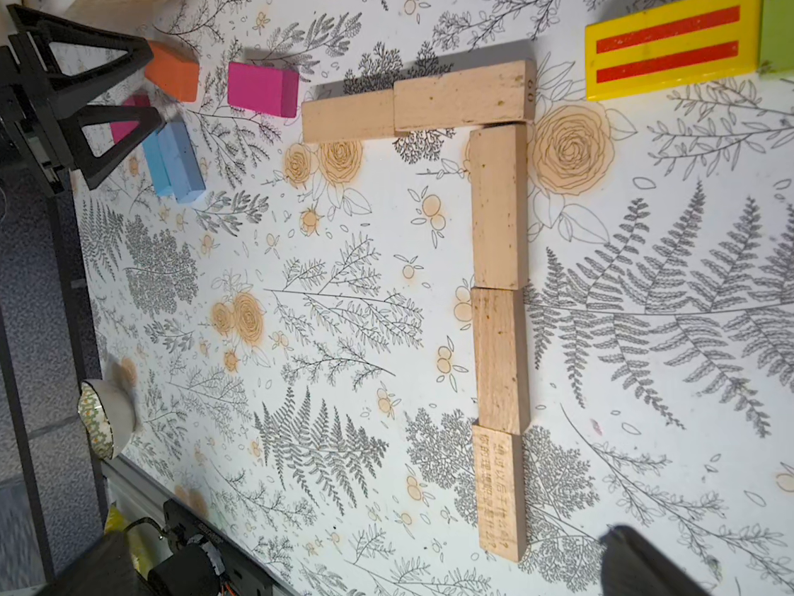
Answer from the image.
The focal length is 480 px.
Does the yellow block @ (693, 40) appear on the right-hand side relative to the gripper?
yes

how far ahead of the gripper tips is the blue block @ (174, 141) along its axis
Report lengths in meters. Roughly is fine.
0.36 m

Figure out whether the blue block @ (174, 141) lies left or right of the hand.
left

Where does the pink block @ (264, 90) lie vertically with respect to the gripper's line of approach, according to the wrist camera in meters? Roughly is fine.
up: 0.05 m

If the hand keeps moving straight where it points, how far until the fingertips are level with the orange block @ (174, 73) in meters? Roughly is fine.
0.36 m

